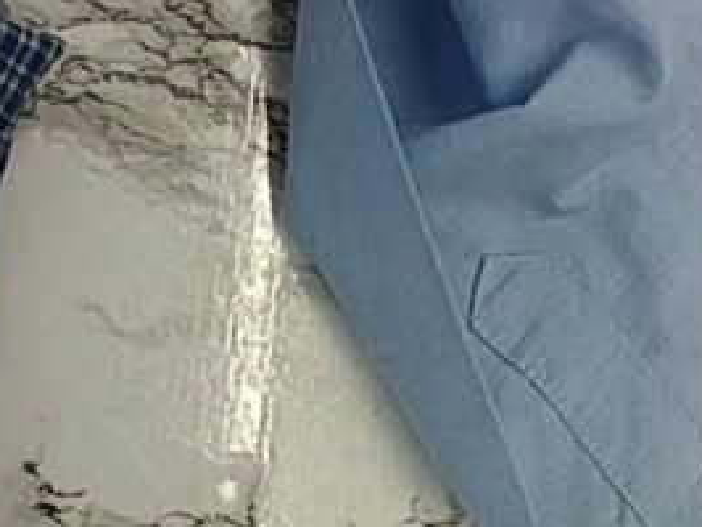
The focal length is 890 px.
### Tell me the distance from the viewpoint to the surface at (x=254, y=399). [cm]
20.8

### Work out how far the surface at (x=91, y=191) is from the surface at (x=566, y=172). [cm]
11.4

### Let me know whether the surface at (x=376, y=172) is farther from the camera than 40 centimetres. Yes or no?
no

